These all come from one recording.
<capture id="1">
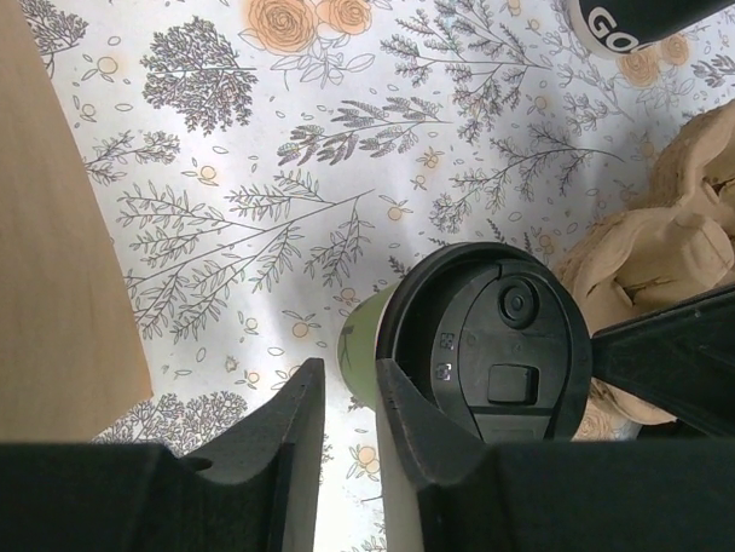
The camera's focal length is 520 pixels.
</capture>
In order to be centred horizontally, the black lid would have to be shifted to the left.
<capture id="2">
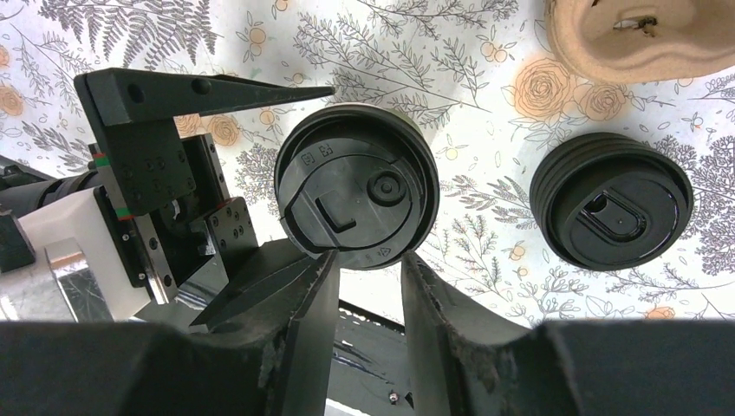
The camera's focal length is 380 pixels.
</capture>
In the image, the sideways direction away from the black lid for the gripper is left.
